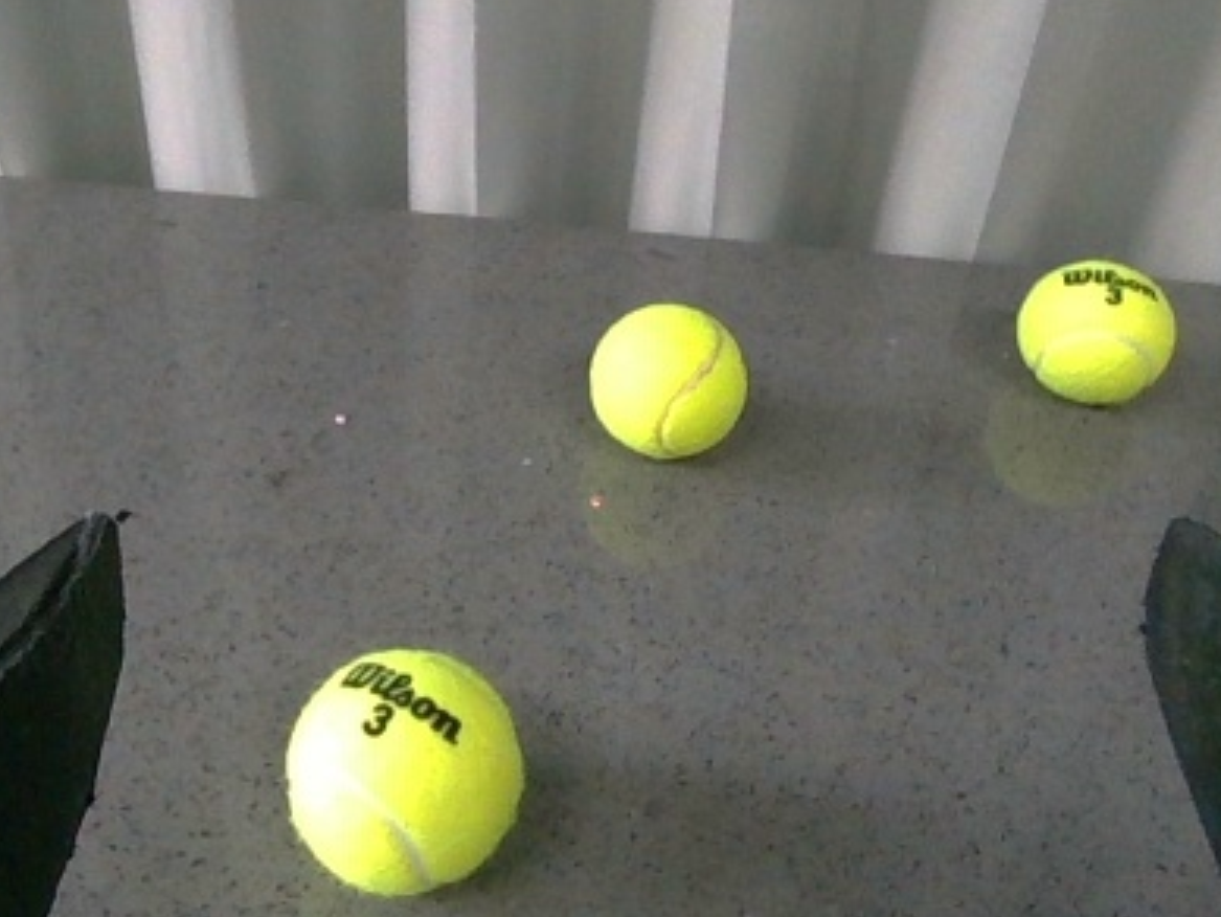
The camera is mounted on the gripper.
### Suppose the planner mirrors the frame horizontally. Which side, left or right, holds the tennis ball at pixel (403, 745)?
Right.

### Suppose another picture is butted against this photo's right edge. Is the tennis ball at pixel (403, 745) nearer that shared border than the opposite edge?
No.

